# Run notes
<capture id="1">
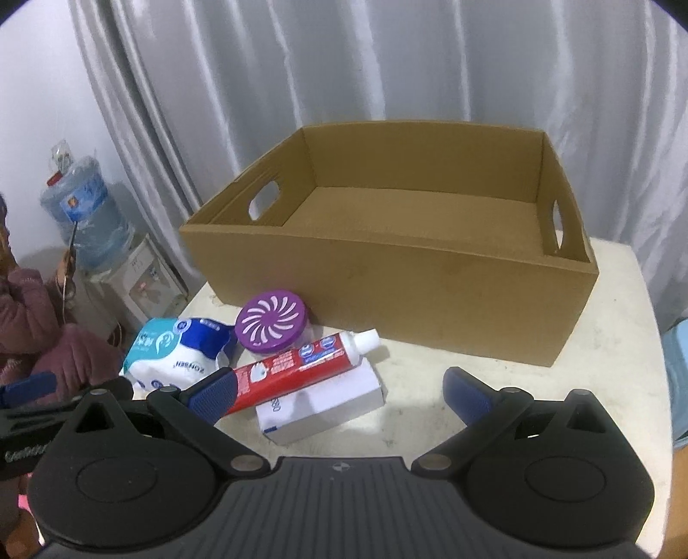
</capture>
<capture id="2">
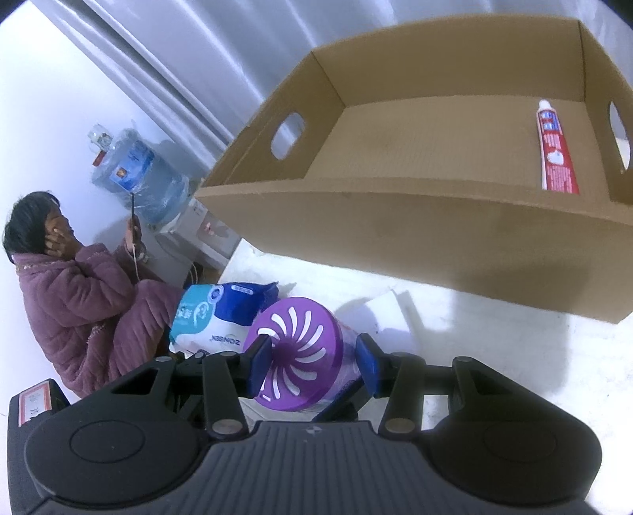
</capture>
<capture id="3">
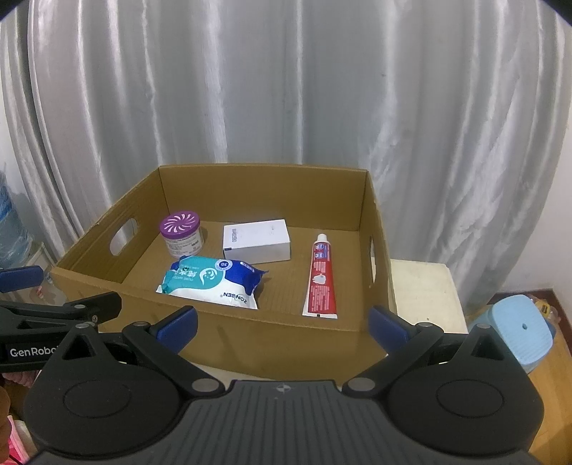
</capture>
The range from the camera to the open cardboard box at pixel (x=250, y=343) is 19.4 cm.
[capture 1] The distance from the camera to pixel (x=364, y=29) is 39.6 cm.
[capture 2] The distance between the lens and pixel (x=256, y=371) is 10.1 cm.
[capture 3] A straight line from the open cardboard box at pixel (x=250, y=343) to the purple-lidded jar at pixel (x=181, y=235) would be 22.2 cm long.
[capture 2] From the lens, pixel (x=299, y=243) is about 24.6 cm away.
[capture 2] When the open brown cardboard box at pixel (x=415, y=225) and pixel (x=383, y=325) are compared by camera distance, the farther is pixel (x=383, y=325).
